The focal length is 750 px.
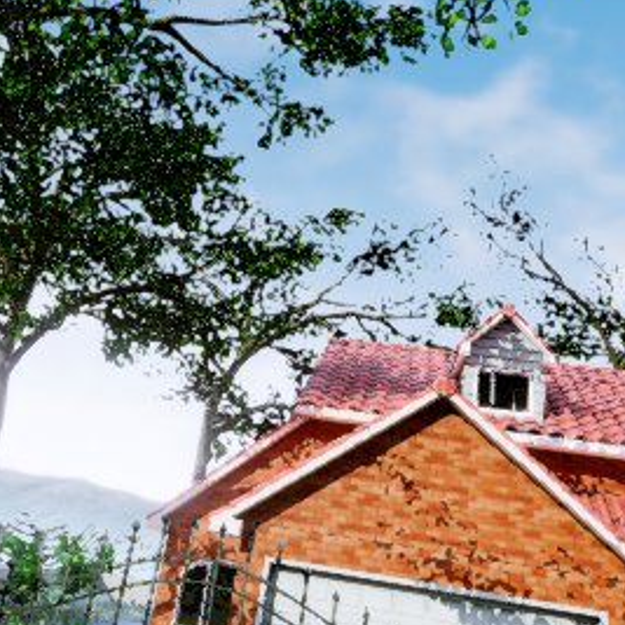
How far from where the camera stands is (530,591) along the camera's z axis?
11959 mm

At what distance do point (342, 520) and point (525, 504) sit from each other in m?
2.89

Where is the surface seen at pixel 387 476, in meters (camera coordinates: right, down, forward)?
(1.19, 2.59, 12.65)

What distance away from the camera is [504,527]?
12.3 metres

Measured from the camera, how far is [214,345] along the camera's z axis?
22.2 m

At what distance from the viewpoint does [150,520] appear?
60.4 feet

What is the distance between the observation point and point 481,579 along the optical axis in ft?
39.6

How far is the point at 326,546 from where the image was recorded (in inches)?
488

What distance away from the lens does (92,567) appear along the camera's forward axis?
28206 millimetres

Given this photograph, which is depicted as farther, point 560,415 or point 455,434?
point 560,415

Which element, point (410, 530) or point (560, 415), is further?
point (560, 415)

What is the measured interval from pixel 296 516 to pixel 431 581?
230 centimetres

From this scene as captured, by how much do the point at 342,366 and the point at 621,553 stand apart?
1057 centimetres

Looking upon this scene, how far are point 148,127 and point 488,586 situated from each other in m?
11.8

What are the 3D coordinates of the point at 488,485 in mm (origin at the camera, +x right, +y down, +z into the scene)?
(2777, 2680, 12467)

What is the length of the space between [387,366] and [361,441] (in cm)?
934

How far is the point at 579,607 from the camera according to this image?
1180cm

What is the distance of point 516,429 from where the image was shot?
18.6m

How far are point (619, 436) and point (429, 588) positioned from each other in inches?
315

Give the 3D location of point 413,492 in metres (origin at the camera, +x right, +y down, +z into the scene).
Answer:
(1.59, 2.81, 12.53)
